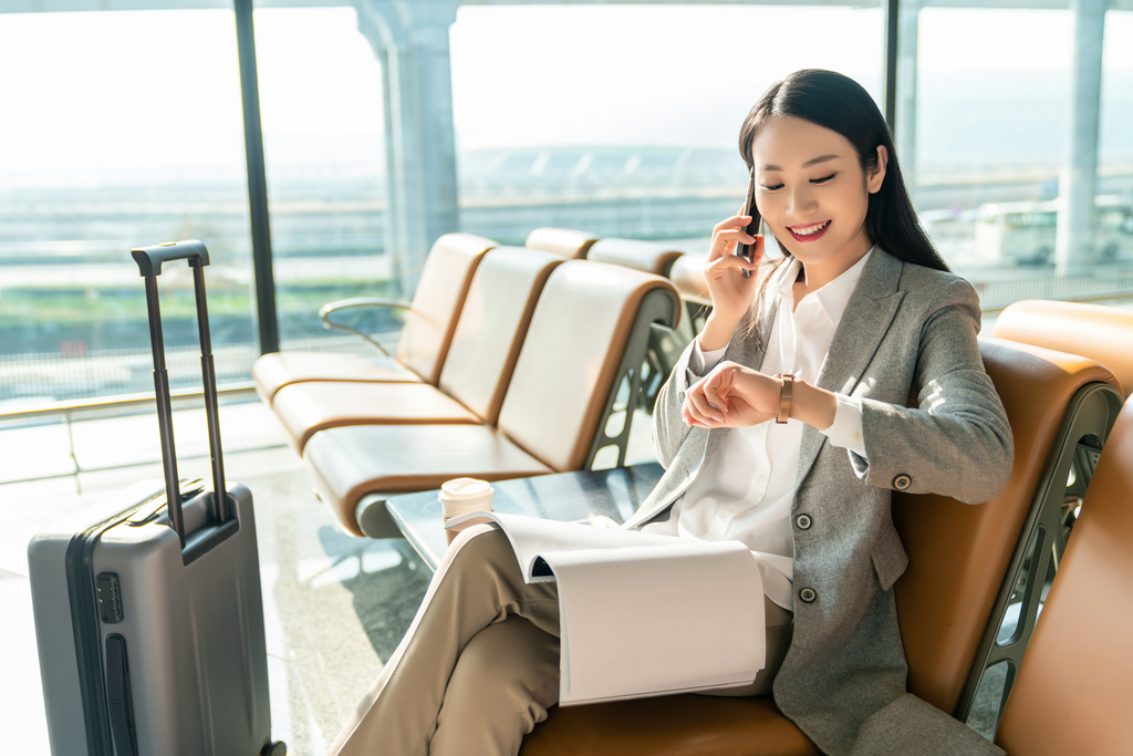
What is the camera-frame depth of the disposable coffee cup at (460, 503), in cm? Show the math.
Opposite edges: (449, 480), (449, 545)
Physical size across the view ≈ 11.0 cm
Size in pixels = 545 - 480 = 65 px
Focal length ≈ 880 px
Depth = focal length · physical size / size in pixels = 880 · 11.0 / 65 = 148.9 cm
